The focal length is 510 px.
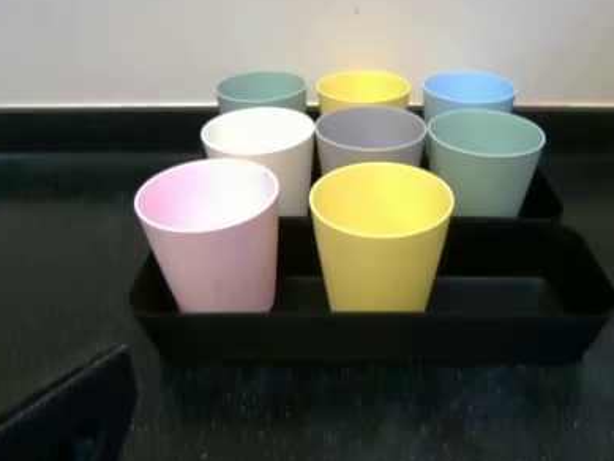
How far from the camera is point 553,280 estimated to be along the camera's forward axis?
33.0 cm

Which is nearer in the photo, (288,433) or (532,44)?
(288,433)

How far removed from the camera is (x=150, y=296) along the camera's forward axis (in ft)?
0.993

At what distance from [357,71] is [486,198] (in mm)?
201

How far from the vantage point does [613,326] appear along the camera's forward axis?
302 millimetres

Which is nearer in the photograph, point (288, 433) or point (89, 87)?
point (288, 433)

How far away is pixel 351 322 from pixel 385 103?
0.704 ft

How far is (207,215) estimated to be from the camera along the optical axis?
0.309 m

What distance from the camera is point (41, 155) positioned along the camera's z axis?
55.4 cm

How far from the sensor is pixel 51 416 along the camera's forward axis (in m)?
0.078

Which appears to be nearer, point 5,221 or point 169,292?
point 169,292

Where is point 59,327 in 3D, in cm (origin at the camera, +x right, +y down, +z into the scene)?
(-15.4, 6.1, 33.4)

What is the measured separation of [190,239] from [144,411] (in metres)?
0.097

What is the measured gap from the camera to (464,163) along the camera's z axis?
32.5cm

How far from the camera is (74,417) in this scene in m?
0.084

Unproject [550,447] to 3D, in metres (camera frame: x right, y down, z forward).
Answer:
(0.118, 0.105, 0.239)

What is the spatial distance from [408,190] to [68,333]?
226 millimetres

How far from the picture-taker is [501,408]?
26.0cm

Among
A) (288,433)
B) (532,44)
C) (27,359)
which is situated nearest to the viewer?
(288,433)

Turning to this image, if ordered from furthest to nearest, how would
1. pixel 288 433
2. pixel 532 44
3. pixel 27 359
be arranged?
pixel 532 44
pixel 27 359
pixel 288 433

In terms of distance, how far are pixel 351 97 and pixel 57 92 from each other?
0.297 m

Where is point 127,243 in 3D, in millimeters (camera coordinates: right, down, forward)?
(-138, 10, 410)

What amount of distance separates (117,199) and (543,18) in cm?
40.9
